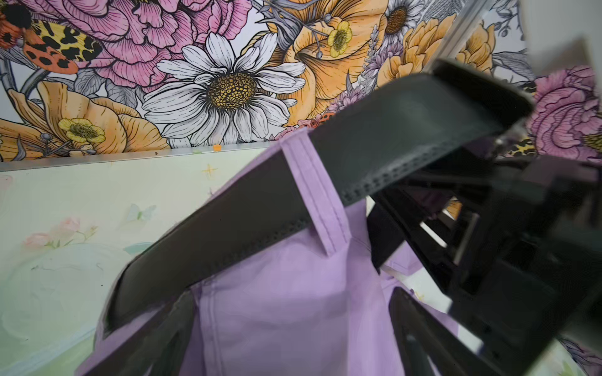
Sideways adjustment for the strap near (x=310, y=175)?
=> Right 0.6 cm.
How far to go forward till I'm level with the strap near (x=310, y=175)?
=> 1.0 cm.
